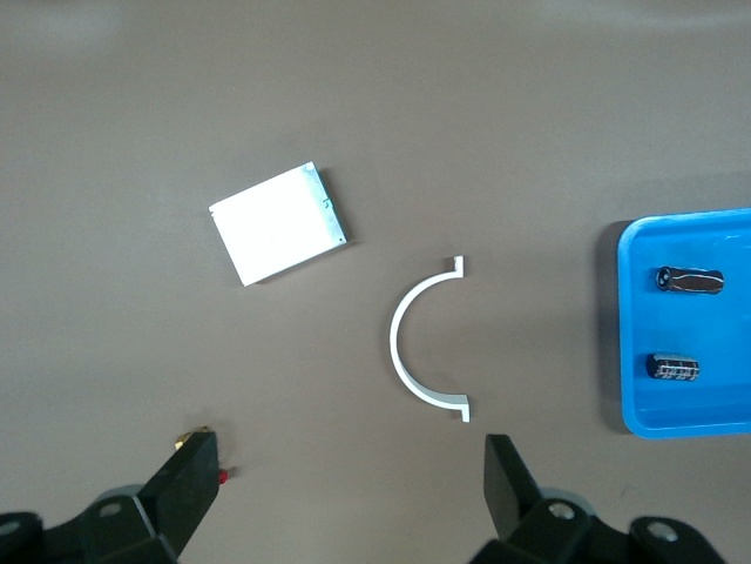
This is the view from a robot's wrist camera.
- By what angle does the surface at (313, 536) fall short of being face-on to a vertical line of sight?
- 0 deg.
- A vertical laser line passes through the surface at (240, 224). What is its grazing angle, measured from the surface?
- 89 deg.
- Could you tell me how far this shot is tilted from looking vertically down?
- 5 deg.
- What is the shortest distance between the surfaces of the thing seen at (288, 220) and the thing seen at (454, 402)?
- 0.093 m.
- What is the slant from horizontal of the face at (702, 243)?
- 2 deg.
